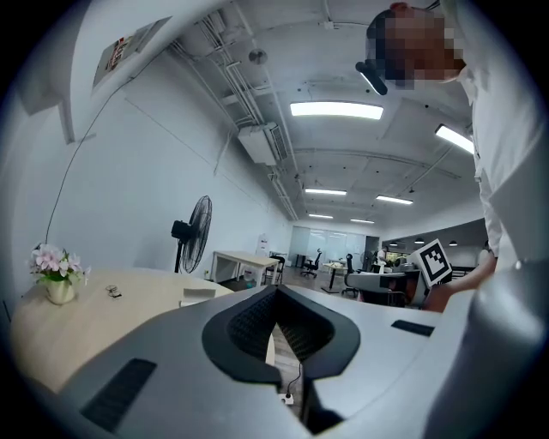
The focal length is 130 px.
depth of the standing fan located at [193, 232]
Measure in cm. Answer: 113.0 cm
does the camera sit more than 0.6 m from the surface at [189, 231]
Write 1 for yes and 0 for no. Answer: 1
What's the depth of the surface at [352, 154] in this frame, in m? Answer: 2.642 m
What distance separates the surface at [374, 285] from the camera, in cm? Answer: 17.5 cm
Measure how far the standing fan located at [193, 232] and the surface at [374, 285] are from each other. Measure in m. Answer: 1.352 m
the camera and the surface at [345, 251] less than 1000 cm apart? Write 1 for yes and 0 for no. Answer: 1
